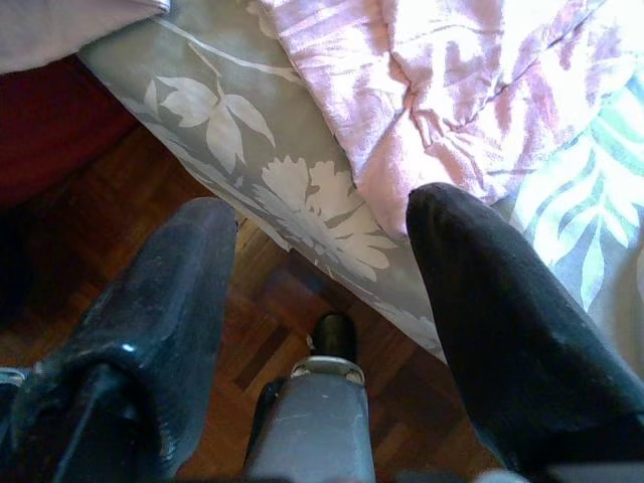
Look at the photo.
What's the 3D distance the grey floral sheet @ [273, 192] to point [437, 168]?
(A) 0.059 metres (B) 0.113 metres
(B) 0.113 metres
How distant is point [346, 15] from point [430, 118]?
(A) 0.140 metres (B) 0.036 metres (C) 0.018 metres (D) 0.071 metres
(D) 0.071 metres
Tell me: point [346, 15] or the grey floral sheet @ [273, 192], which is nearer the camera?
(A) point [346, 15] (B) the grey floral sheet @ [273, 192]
(A) point [346, 15]
